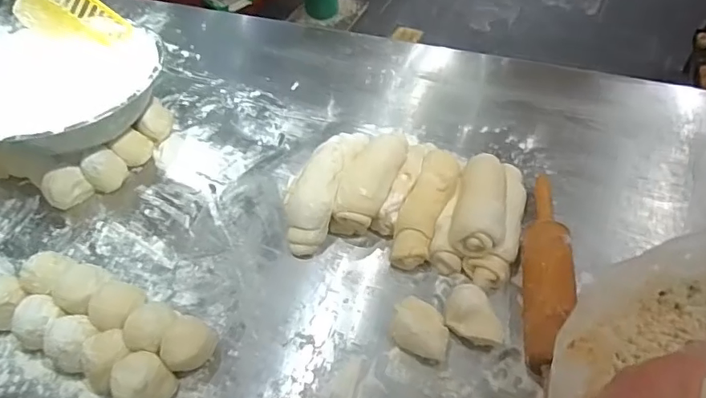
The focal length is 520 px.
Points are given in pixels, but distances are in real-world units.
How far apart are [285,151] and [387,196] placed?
0.633 ft

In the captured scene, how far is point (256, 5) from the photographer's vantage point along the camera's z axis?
7.349ft

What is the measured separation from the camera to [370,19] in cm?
232.0

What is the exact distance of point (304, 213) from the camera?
2.042 feet

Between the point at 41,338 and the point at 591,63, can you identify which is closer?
the point at 41,338

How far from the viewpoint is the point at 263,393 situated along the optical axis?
1.778 ft

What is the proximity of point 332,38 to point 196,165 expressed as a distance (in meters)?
0.36

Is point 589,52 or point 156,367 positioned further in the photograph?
point 589,52

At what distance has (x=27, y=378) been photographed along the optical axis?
1.843 feet

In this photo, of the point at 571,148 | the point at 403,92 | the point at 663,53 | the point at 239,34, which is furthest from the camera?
the point at 663,53

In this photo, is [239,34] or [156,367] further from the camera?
[239,34]

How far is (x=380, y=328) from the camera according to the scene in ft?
1.91

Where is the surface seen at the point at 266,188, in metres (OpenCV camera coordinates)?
(-0.118, -0.015, 0.714)

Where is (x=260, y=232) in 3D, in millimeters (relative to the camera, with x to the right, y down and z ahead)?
(-118, 43, 667)

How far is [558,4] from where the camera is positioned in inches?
93.55

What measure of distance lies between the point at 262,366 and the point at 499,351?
9.94 inches

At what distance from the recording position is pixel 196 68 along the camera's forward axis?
2.928 ft

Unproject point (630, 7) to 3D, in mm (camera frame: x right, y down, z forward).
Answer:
(1225, -844, 2299)

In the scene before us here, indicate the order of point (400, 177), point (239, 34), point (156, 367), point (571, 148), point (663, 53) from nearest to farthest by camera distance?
1. point (156, 367)
2. point (400, 177)
3. point (571, 148)
4. point (239, 34)
5. point (663, 53)

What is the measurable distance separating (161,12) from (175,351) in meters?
0.74

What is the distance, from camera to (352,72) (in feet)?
2.86

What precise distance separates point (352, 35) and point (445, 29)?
4.965 feet

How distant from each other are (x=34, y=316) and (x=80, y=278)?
6.0cm
